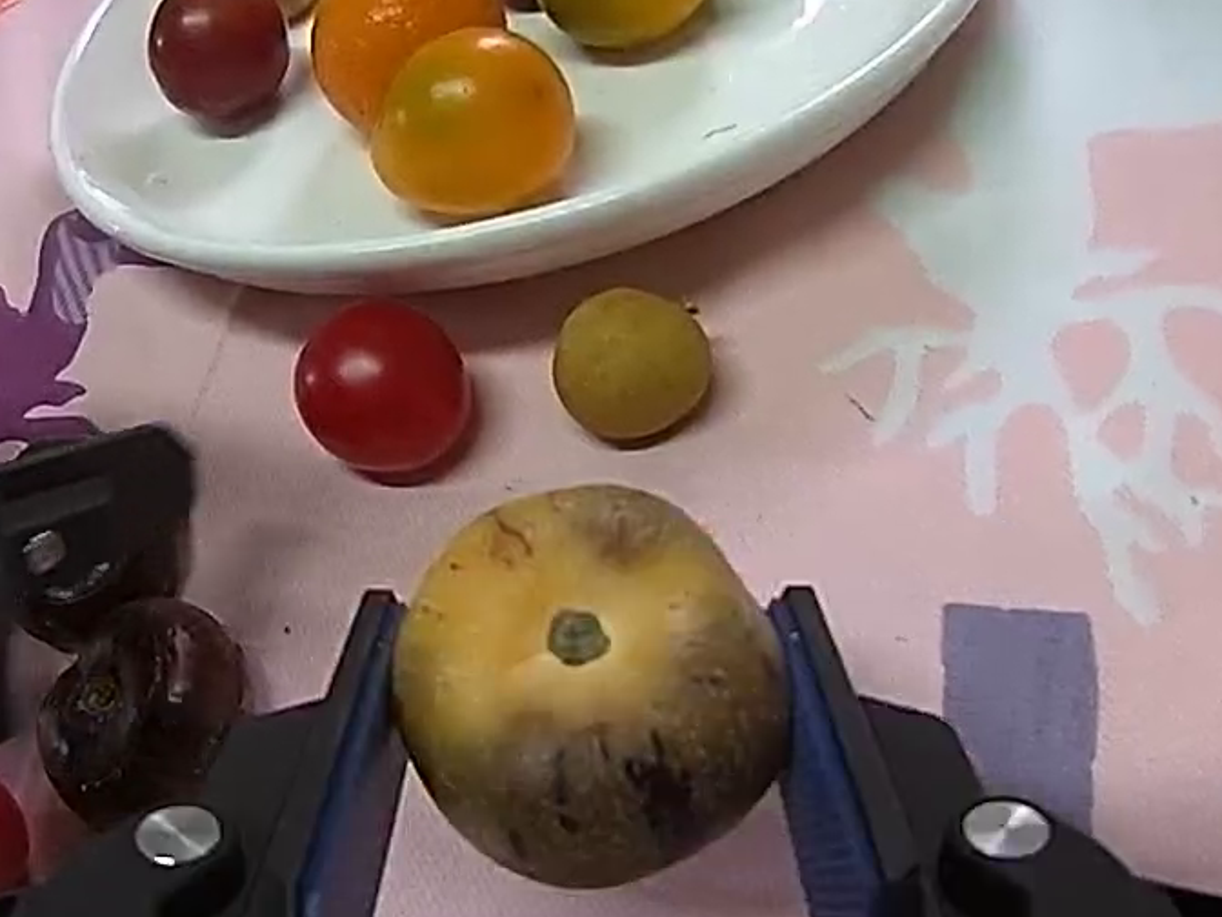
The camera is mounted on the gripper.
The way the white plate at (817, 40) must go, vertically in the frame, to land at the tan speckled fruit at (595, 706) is down.
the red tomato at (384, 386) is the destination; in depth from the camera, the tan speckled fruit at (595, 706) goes farther
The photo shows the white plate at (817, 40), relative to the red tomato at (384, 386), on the right.
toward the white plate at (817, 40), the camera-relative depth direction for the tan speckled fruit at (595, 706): farther
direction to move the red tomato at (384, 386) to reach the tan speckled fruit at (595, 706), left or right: right
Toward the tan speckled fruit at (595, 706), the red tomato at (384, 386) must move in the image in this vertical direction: down.
